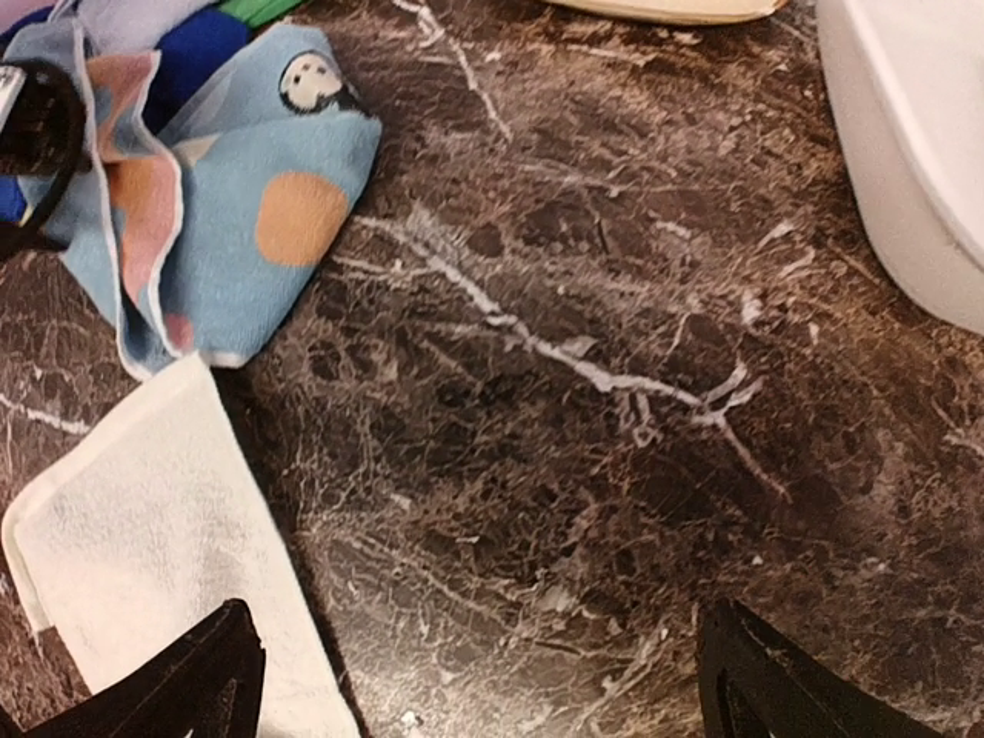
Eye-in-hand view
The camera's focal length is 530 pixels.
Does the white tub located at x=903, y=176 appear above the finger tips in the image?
Yes.

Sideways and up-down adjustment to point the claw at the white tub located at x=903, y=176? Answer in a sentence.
The offset is 15.3 centimetres right and 9.1 centimetres up.

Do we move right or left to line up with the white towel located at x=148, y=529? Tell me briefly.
From what I can see, left.

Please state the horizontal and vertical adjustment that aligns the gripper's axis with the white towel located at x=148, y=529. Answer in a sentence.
To line the gripper up with the white towel located at x=148, y=529 in its own frame, it should move 15.5 centimetres left and 6.9 centimetres down.

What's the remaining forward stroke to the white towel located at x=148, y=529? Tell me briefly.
About 9.1 centimetres, forward only.

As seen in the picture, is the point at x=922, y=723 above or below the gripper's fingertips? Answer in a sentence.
In the picture, the point at x=922, y=723 is below the gripper's fingertips.

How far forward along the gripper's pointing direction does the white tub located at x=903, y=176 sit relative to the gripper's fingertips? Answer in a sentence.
It's 9.3 centimetres.

